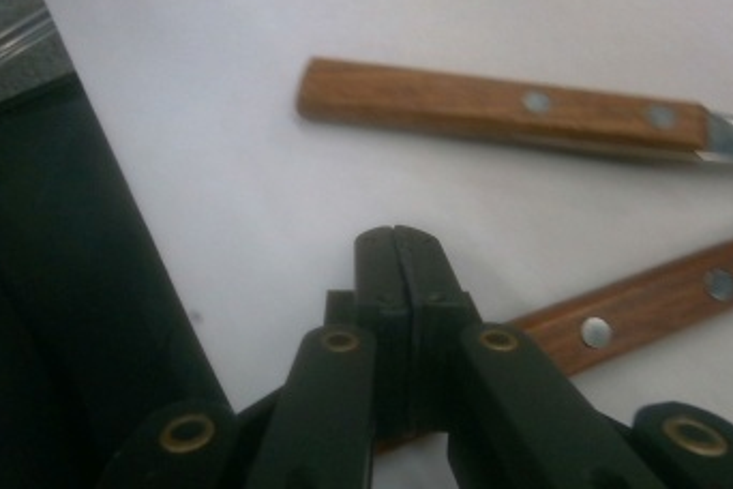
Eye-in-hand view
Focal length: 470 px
If I'm looking through this camera, how far away is the brown handle located at (470, 108)?
=> 11.4 cm
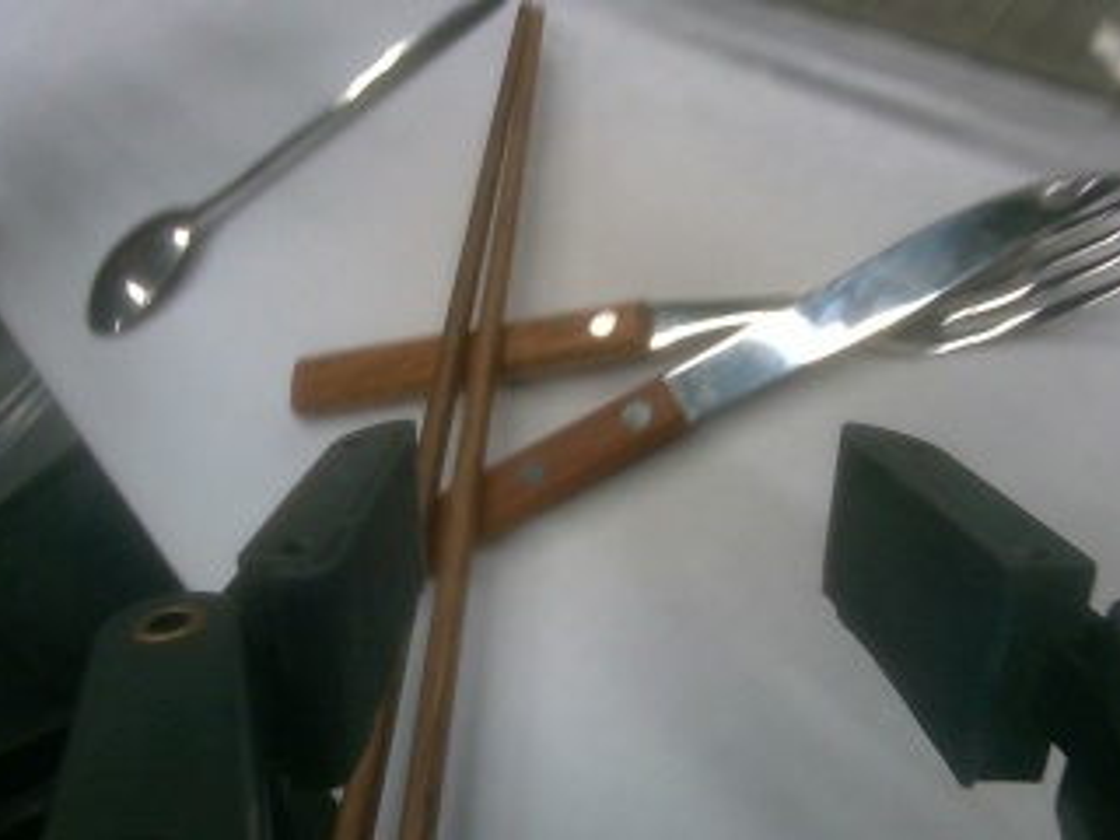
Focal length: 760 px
If I'm looking through this camera, how far away is the wooden chopstick located at (456, 533)?
=> 17.0 cm
